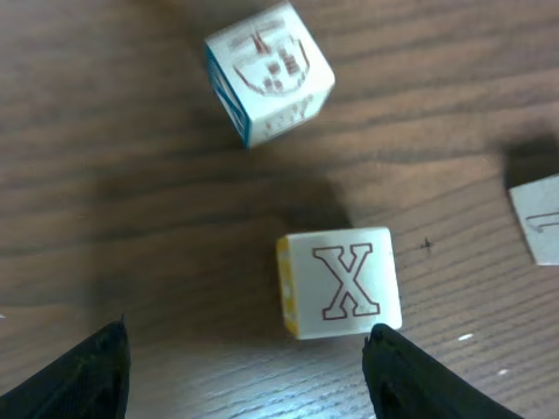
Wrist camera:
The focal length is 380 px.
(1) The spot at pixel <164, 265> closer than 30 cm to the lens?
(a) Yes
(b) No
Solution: a
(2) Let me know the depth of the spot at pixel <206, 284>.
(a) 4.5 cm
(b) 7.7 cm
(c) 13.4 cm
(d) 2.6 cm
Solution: c
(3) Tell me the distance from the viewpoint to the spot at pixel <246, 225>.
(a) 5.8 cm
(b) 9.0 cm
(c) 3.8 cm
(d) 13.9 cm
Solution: d
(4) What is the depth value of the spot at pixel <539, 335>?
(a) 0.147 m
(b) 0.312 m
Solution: a
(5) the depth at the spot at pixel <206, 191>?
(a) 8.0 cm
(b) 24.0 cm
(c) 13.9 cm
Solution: c
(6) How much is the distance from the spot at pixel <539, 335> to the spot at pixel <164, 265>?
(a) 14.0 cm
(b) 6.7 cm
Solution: a
